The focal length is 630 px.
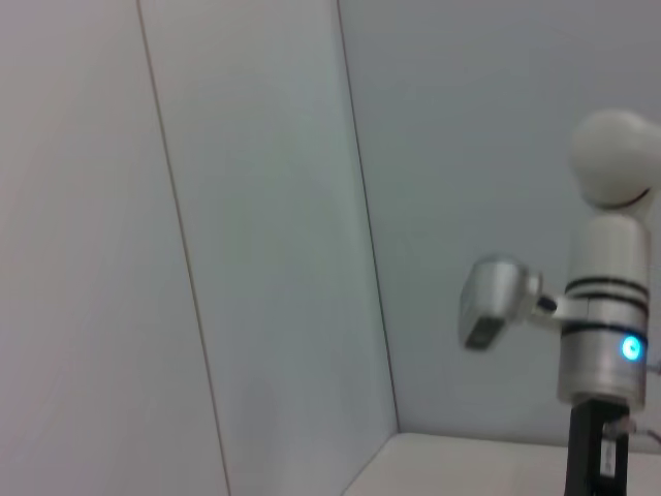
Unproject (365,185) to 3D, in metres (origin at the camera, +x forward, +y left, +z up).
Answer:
(0.885, -0.058, 0.092)

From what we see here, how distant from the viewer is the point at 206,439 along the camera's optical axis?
0.59 metres

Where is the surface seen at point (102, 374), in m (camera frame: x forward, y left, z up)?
(0.486, 0.169, -0.095)

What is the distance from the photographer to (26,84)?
0.44 m

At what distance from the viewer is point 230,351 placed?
62.4cm

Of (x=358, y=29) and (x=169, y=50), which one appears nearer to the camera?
(x=169, y=50)

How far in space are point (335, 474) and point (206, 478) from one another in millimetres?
256

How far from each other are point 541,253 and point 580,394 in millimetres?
337

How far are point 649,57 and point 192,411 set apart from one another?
2.044ft

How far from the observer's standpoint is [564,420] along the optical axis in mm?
858

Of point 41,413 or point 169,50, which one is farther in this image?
point 169,50

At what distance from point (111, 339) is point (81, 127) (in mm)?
164

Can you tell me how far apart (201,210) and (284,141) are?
0.17 m

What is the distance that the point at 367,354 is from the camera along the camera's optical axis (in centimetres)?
88.5

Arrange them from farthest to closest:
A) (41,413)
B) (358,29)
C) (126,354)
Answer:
1. (358,29)
2. (126,354)
3. (41,413)

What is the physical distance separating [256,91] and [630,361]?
44.3 cm

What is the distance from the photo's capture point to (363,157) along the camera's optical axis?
877 mm

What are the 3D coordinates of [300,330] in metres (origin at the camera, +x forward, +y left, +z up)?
(0.737, 0.028, -0.093)

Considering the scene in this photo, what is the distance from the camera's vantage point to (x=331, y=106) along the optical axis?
2.672 feet

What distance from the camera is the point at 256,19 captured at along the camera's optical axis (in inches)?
26.89

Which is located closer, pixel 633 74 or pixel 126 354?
pixel 126 354

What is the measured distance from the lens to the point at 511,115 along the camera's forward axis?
31.07 inches

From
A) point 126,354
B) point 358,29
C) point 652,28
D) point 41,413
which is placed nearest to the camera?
point 41,413
